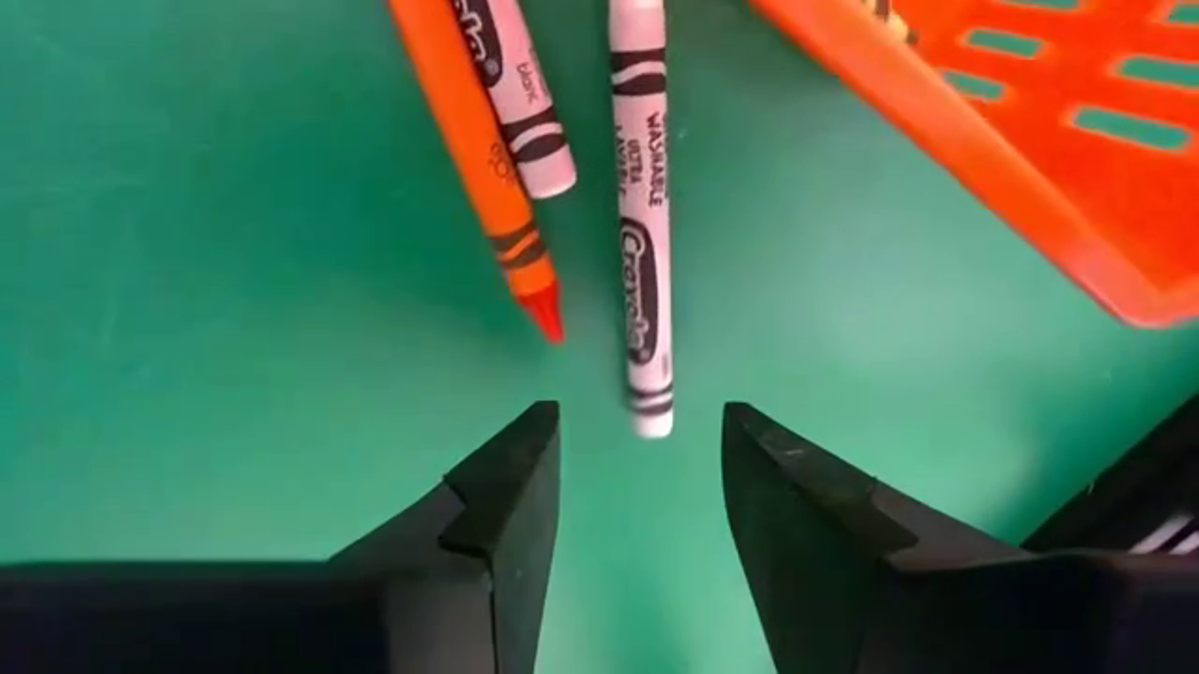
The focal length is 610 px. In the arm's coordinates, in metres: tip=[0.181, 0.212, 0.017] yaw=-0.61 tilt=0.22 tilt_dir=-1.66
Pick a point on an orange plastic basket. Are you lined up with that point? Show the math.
Orange plastic basket: at (1014, 113)
Spot straight below the gripper: (640, 387)
Offset right in the picture ≈ 0.046 m
Offset up in the picture ≈ 0.056 m
Picture right, in the arm's axes = (cos(yaw), sin(yaw)) = (cos(-0.61), sin(-0.61)) = (0.820, -0.573)
Picture up, in the arm's axes = (-sin(yaw), cos(yaw)) = (0.573, 0.820)
Move = offset right × picture right + offset up × picture up = 0.046 × (0.820, -0.573) + 0.056 × (0.573, 0.820) = (0.070, 0.020) m
Goal = tip + move = (0.181, 0.212) + (0.070, 0.020) = (0.251, 0.232) m
Distance to move = √(0.070² + 0.020²) = 0.073 m
Lined up (within 0.02 m)? 0.073 ≥ 0.02, so no
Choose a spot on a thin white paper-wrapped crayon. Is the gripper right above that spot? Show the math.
Thin white paper-wrapped crayon: at (637, 206)
Spot straight below the gripper: (640, 387)
Offset right in the picture ≈ -0.002 m
Offset up in the picture ≈ 0.038 m
Picture right, in the arm's axes = (cos(yaw), sin(yaw)) = (cos(-0.61), sin(-0.61)) = (0.820, -0.573)
Picture up, in the arm's axes = (-sin(yaw), cos(yaw)) = (0.573, 0.820)
Move = offset right × picture right + offset up × picture up = -0.002 × (0.820, -0.573) + 0.038 × (0.573, 0.820) = (0.020, 0.032) m
Goal = tip + move = (0.181, 0.212) + (0.020, 0.032) = (0.201, 0.244) m
Distance to move = √(0.020² + 0.032²) = 0.038 m
Lined up (within 0.02 m)? 0.038 ≥ 0.02, so no
